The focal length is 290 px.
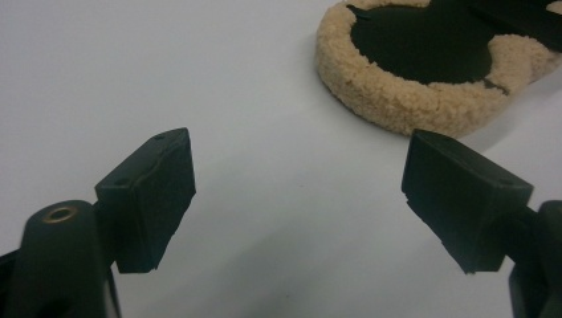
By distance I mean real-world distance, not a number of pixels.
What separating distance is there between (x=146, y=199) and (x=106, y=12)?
9.20 inches

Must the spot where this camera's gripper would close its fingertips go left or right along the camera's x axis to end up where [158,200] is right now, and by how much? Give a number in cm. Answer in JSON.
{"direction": "left", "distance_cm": 3.8}

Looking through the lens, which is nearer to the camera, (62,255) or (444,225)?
(62,255)

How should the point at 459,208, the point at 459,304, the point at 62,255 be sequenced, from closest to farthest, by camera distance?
1. the point at 62,255
2. the point at 459,208
3. the point at 459,304

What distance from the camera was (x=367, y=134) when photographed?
0.17m

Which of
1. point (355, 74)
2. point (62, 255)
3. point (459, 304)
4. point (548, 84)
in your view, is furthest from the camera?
point (548, 84)

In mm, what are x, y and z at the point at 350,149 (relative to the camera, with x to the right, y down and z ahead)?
(40, -6, 166)

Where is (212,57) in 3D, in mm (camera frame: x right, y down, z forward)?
(-49, -73, 207)

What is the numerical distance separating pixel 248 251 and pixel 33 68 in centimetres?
19.3

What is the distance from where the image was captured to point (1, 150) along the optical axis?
0.502 ft

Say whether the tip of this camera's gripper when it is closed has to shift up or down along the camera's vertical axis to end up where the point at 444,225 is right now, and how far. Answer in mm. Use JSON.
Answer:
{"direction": "down", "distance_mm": 24}

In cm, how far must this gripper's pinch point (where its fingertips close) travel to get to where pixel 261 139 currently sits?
6.1

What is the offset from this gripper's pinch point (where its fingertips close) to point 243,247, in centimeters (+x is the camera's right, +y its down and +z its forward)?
(-2.2, 4.5, 2.3)

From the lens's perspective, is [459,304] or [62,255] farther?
[459,304]

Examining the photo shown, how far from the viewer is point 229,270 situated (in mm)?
125

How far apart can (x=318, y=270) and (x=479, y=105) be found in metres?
0.12

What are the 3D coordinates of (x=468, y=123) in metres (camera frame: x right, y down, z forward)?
(0.101, -0.019, 0.154)

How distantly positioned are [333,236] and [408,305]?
0.136ft

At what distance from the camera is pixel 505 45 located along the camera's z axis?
184mm

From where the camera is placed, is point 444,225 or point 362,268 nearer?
point 444,225

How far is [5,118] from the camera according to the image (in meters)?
0.17

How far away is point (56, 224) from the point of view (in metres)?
0.06

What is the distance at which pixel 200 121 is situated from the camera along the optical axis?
0.564ft

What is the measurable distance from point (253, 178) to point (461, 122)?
115 mm

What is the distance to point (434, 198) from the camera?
8.6 centimetres

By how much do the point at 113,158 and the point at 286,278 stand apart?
4.35 inches

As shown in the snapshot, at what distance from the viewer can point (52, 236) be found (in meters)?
0.06
